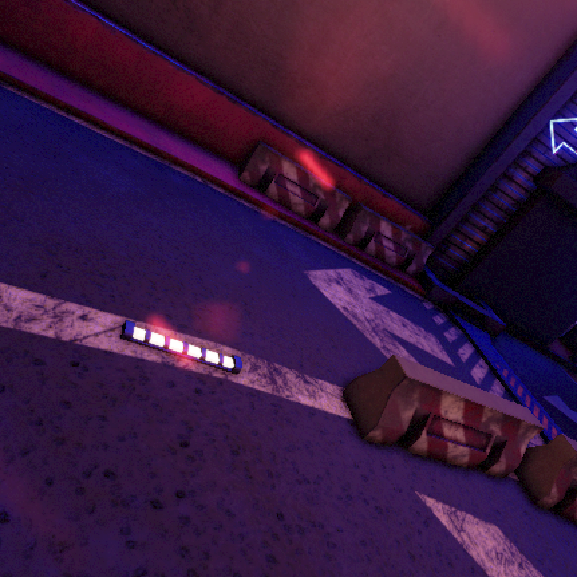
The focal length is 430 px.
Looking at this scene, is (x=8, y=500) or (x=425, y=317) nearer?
(x=8, y=500)

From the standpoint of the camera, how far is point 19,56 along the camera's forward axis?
6.92m

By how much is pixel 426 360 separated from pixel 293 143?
5.53m

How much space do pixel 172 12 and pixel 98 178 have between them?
478cm

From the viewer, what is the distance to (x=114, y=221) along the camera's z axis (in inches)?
196

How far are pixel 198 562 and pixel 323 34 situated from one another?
382 inches

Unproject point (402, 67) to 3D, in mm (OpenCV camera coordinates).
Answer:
(2665, -5244, 9862)

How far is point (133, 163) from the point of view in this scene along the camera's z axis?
6634mm

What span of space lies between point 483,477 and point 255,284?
3655 millimetres

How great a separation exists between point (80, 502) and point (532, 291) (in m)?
13.0

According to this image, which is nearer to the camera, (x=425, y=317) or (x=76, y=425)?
(x=76, y=425)

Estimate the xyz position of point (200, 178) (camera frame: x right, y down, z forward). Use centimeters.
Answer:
(-172, -214, 799)

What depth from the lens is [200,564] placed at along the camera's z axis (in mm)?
2707

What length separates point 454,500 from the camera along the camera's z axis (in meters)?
4.90

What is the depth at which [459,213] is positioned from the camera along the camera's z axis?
37.3 feet

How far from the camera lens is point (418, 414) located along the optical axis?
193 inches

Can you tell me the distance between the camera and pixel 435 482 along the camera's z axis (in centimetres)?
494

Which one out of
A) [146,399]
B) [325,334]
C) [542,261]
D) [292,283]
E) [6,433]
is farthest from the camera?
[542,261]

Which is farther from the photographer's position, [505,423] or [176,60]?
[176,60]

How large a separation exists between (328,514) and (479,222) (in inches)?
399

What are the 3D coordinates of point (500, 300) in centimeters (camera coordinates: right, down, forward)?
(594, 26, 1280)

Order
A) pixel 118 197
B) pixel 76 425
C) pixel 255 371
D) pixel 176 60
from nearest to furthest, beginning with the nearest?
pixel 76 425 < pixel 255 371 < pixel 118 197 < pixel 176 60

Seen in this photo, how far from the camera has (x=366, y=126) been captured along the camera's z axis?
10.5 m
